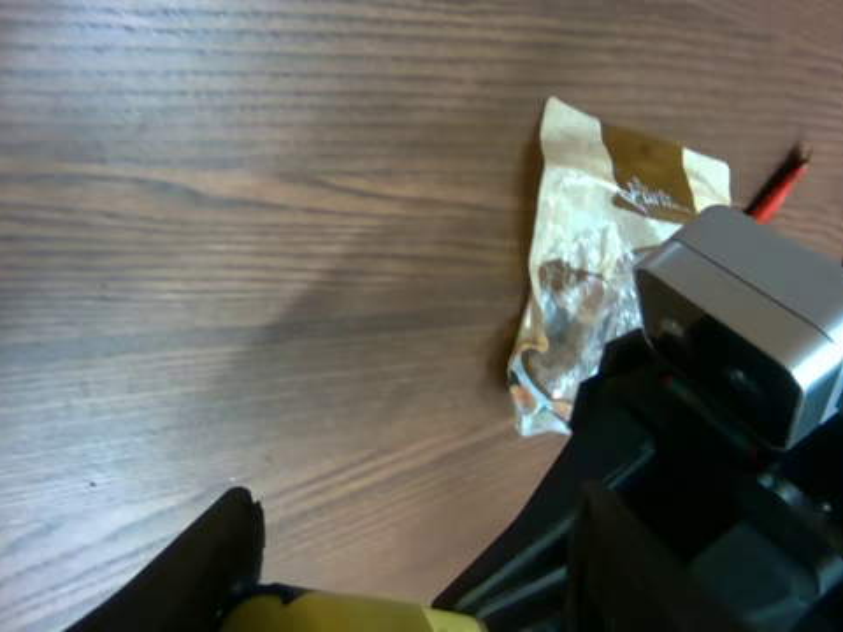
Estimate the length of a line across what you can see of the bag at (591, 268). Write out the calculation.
Actual size ≈ 20.2 cm
Edge pixels: (529, 434), (642, 135)
Size in pixels = √((642 - 529)² + (434 - 135)²) = 320 px
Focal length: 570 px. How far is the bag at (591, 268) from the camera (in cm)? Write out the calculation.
Distance = focal length · actual size / size in pixels = 570 · 20.2 / 320 = 36.0 cm
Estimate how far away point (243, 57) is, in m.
0.230
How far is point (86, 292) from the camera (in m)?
0.231
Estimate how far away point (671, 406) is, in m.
0.162
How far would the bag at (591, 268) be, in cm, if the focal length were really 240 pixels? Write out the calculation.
Distance = focal length · actual size / size in pixels = 240 · 20.2 / 320 = 15.2 cm
